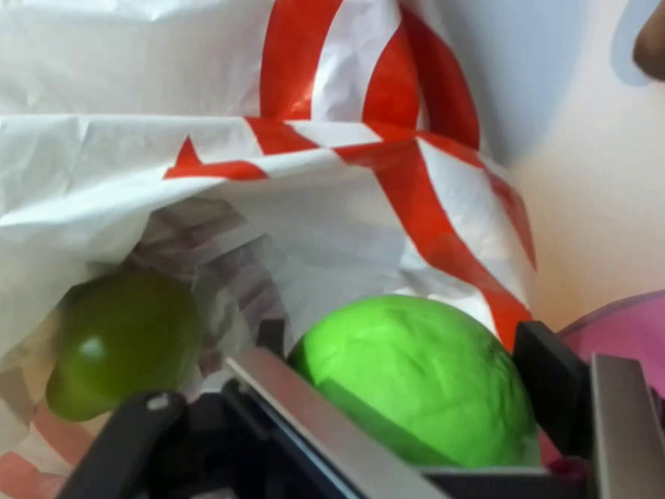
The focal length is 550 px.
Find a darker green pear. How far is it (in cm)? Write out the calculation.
Pixel: (128, 346)
Endpoints: (54, 362), (198, 313)
Size in pixels = √((198 − 54)² + (362 − 313)²) = 152 px
True size ≈ 7.0 cm
Depth = focal length × true size / size in pixels = 550 × 7.0 / 152 = 25.3 cm
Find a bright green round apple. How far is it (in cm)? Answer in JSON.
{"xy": [418, 379], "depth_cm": 12.3}
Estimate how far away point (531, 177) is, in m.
0.256
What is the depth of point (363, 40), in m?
0.197
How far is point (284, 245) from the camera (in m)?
0.249
